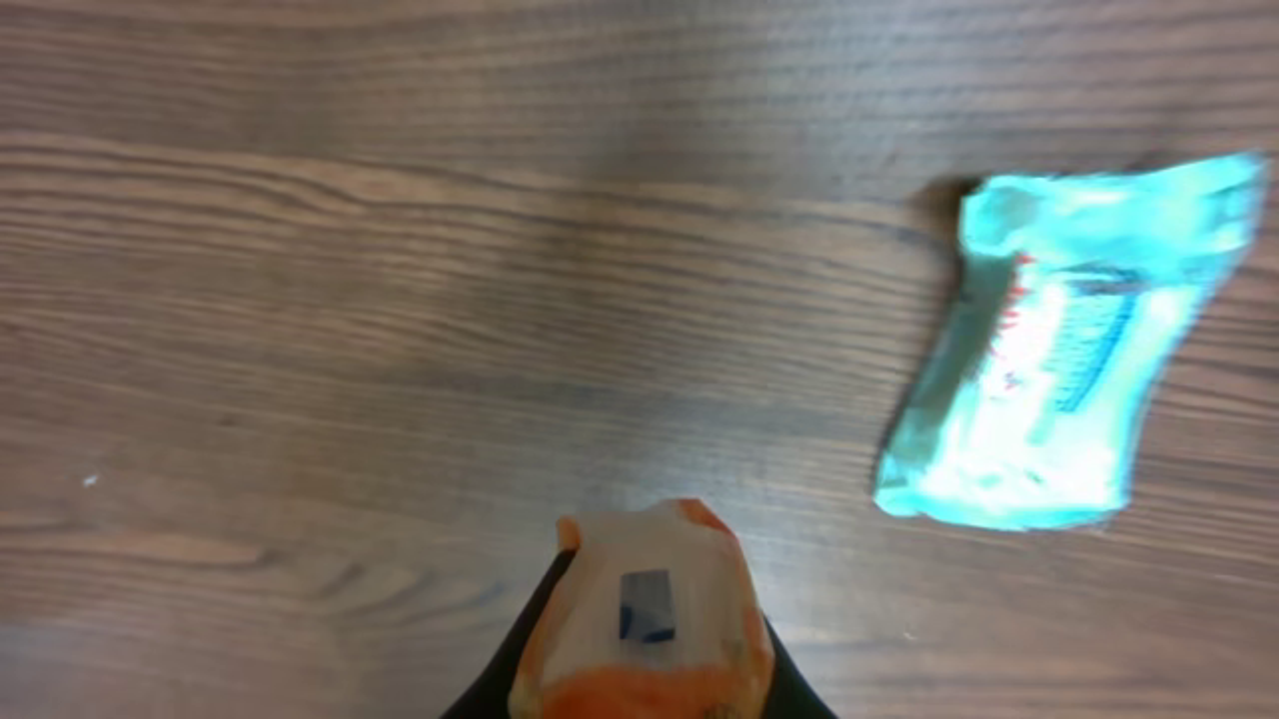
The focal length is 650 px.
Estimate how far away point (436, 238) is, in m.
0.225
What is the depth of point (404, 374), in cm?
24.2
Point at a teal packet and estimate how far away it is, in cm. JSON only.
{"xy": [1104, 252], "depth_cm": 17.0}
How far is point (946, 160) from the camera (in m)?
0.199
